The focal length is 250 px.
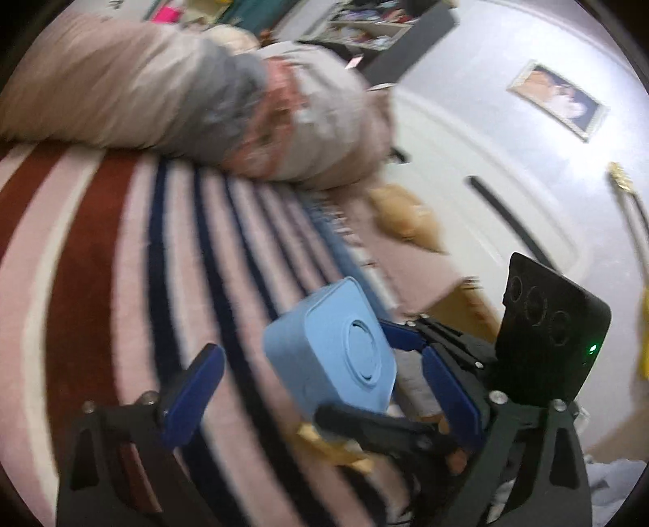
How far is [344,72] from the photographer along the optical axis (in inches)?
17.32

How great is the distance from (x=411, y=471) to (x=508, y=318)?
0.10 meters

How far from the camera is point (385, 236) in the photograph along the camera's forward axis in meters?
0.64

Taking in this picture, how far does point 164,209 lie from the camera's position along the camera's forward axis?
290 mm

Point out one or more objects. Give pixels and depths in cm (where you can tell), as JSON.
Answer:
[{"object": "blue box", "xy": [337, 349], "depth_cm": 12.3}, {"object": "striped bed", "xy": [102, 260]}]

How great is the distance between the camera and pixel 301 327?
0.367 feet

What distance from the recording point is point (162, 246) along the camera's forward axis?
9.88 inches

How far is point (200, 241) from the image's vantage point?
301mm

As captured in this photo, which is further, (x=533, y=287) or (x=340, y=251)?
(x=340, y=251)

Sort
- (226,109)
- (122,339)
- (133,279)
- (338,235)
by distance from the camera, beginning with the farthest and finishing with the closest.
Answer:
(338,235)
(226,109)
(133,279)
(122,339)

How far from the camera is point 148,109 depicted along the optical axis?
245mm

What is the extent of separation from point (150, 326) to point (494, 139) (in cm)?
136.9

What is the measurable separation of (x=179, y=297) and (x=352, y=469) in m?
0.26

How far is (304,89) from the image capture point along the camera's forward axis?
1.327ft

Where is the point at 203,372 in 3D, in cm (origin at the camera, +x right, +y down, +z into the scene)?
(-5.2, 4.3, 9.3)

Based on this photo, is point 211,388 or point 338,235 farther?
point 338,235

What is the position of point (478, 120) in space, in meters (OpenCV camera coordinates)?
(0.790, -0.782, 0.907)

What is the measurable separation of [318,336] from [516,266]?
123 mm
